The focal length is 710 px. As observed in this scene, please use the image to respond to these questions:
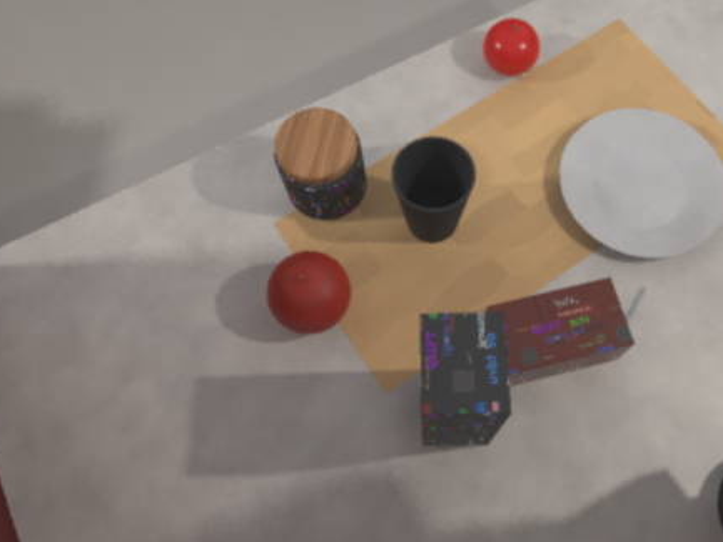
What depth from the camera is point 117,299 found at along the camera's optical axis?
0.781m

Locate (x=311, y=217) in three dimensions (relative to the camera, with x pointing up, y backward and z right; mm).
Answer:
(59, -785, -54)

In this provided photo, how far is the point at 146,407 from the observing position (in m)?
0.739

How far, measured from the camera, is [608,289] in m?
0.665

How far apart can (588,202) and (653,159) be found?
0.099 metres

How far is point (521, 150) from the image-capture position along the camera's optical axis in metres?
0.800

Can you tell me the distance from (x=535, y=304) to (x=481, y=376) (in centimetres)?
17.6

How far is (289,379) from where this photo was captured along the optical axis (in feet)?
2.415

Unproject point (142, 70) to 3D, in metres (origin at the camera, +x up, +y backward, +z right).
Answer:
(0.509, -1.834, -0.551)

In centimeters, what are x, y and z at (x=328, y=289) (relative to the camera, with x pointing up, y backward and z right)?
(-1.7, -68.8, -3.1)

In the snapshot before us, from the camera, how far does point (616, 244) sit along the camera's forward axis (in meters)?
0.734

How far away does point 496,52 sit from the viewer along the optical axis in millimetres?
790

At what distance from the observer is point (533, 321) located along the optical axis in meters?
0.662

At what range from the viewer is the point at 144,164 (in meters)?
1.742
